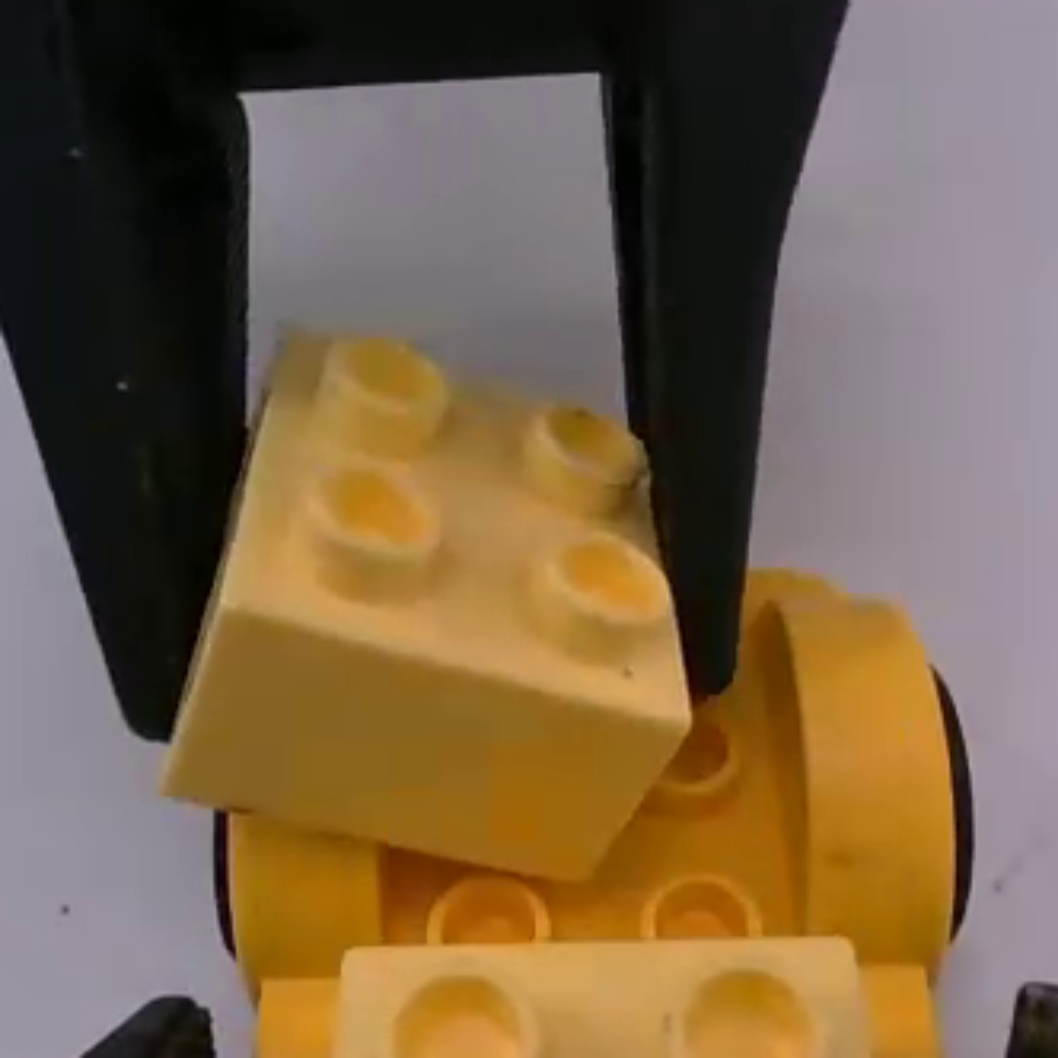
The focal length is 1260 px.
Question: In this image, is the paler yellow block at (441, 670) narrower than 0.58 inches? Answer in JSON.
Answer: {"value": false}

